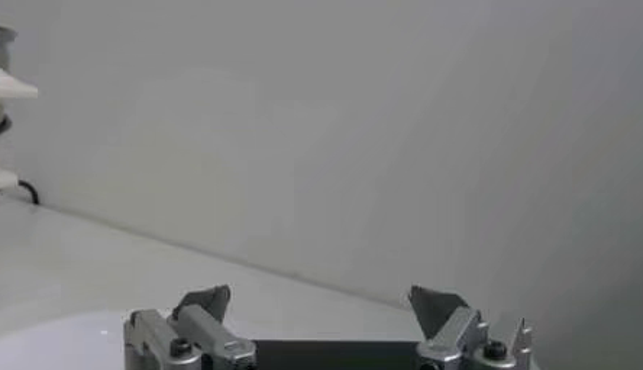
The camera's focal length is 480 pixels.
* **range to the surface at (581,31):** 0.50 meters
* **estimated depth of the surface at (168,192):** 0.58 meters
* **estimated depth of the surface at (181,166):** 0.57 meters
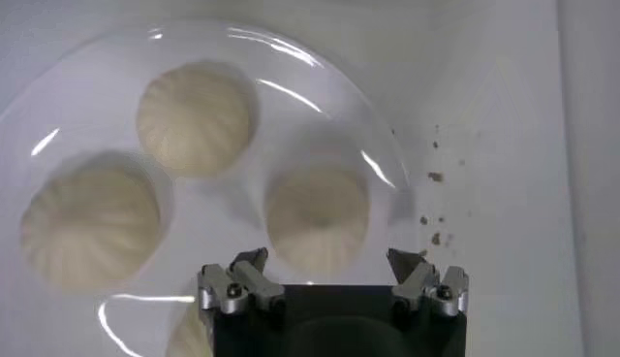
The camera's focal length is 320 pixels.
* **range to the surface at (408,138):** 0.28 meters
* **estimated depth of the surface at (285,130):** 0.26 meters
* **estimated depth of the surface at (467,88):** 0.30 meters
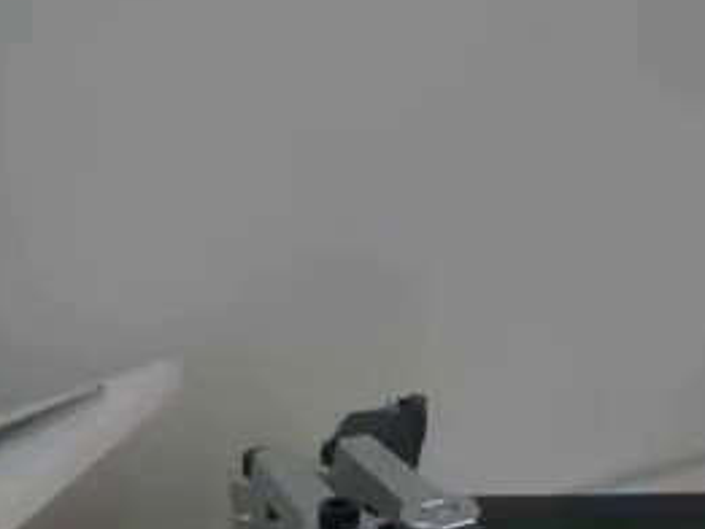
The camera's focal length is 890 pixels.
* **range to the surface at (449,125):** 0.65 meters
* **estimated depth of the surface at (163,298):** 0.74 meters
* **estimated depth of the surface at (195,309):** 0.73 meters
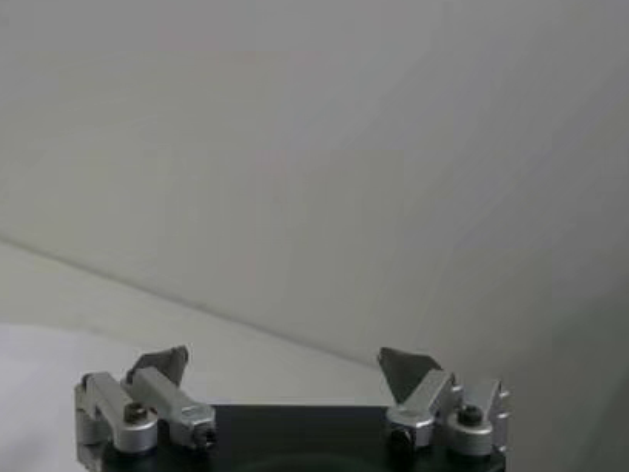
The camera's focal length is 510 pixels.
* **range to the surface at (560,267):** 0.54 meters
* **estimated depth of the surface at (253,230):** 0.54 meters
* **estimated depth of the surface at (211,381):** 0.42 meters
